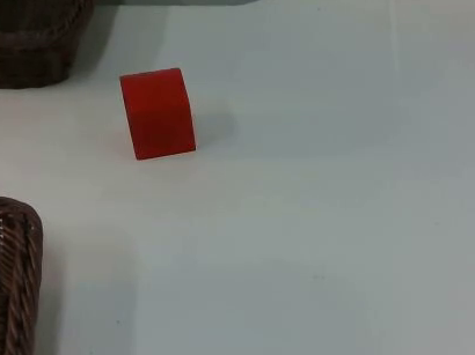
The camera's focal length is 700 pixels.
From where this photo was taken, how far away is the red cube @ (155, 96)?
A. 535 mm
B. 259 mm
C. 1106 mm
A
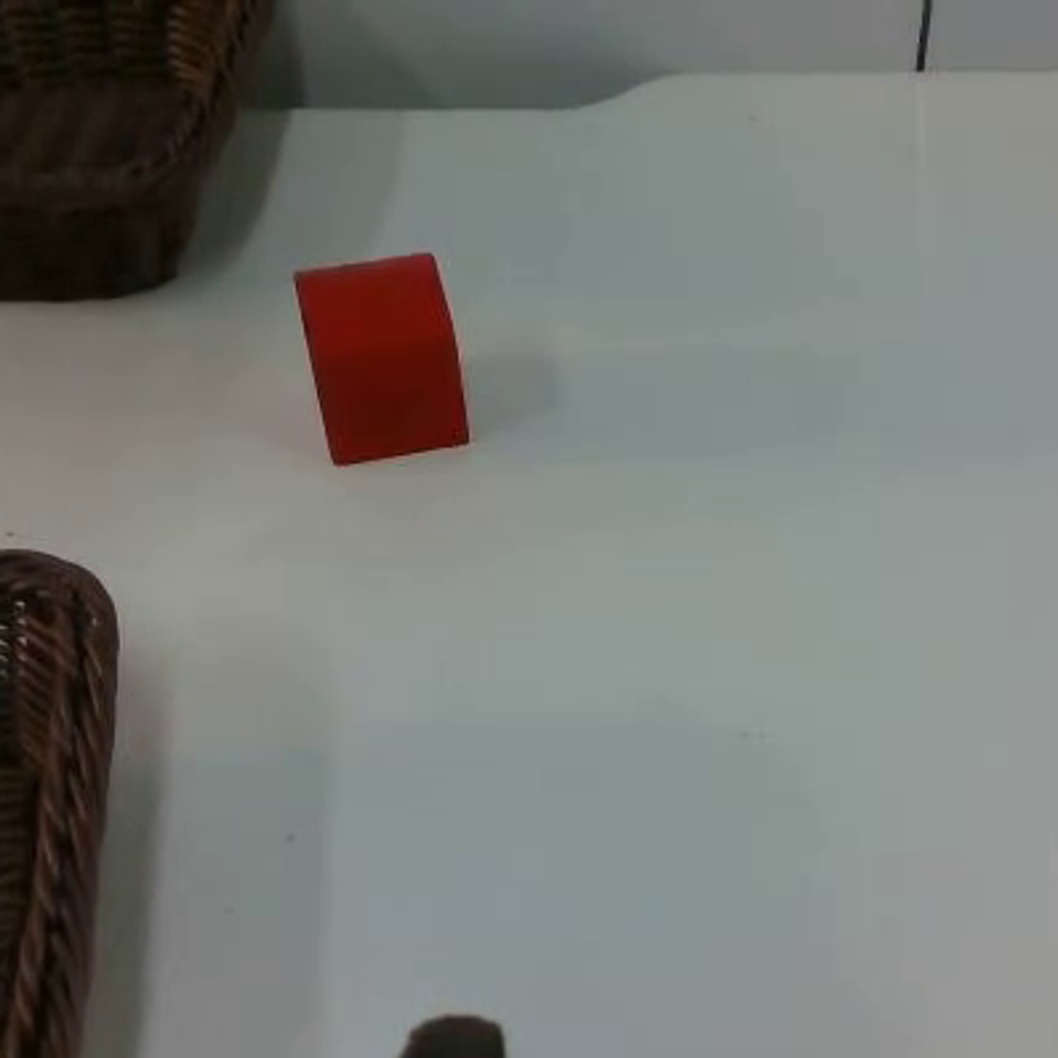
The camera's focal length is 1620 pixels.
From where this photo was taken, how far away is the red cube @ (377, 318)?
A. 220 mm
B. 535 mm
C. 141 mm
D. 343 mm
B
